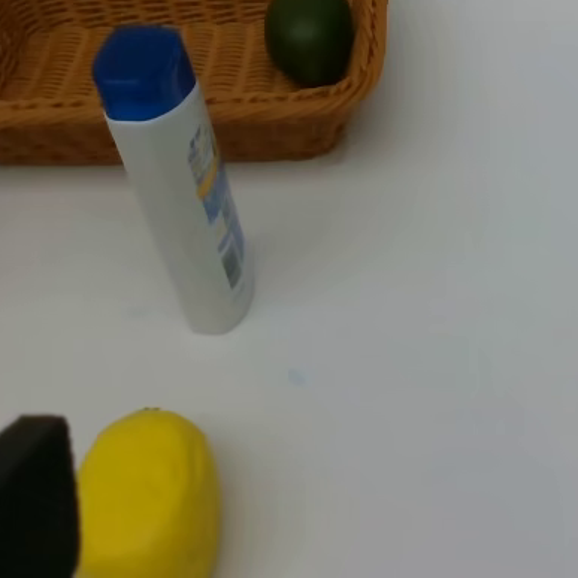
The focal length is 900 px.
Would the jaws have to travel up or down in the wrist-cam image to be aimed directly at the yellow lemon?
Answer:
down
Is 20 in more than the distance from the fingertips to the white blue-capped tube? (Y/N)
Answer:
Y
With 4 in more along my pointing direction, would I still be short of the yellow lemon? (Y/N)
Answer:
Y
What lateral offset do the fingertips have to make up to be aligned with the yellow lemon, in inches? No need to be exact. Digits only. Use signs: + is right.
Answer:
-3
